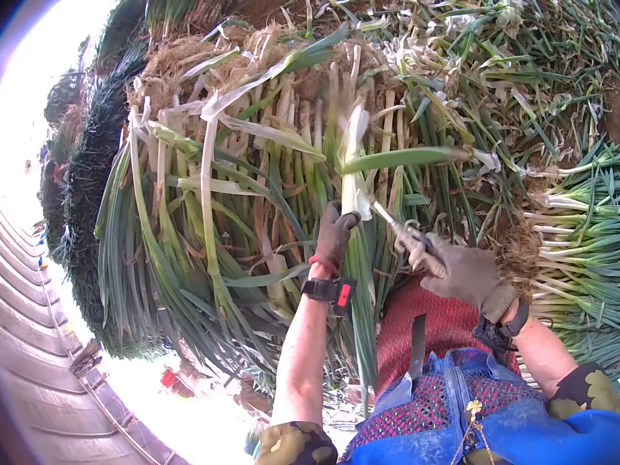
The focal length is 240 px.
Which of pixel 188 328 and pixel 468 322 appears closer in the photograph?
pixel 468 322

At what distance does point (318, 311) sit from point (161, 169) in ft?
1.59

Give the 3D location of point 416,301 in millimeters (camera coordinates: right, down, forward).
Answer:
(311, 206, 637)

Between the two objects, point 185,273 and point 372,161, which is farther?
point 185,273

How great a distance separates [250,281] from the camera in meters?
0.58

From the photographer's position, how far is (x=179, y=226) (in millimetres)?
575

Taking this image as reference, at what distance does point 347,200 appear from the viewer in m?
0.46

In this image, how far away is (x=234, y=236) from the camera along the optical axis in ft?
1.99

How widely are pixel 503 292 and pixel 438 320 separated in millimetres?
344

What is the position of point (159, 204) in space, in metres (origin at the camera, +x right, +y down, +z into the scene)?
(-0.378, -0.070, 0.507)

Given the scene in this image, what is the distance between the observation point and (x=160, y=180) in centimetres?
48.8

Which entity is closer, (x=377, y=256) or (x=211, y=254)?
(x=211, y=254)

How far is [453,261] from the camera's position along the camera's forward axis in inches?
12.24

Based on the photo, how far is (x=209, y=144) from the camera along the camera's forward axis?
460 millimetres

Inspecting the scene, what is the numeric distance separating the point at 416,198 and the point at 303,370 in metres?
0.50

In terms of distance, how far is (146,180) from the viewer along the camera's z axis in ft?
1.69

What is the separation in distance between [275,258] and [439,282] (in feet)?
1.25

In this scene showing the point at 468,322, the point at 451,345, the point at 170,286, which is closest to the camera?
the point at 451,345

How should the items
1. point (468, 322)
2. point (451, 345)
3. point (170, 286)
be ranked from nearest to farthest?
point (451, 345) < point (468, 322) < point (170, 286)

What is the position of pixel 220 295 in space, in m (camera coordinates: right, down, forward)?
(-0.229, 0.156, 0.561)

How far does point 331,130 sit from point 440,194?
382 millimetres

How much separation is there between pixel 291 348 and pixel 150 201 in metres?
0.53

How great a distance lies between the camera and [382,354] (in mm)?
527
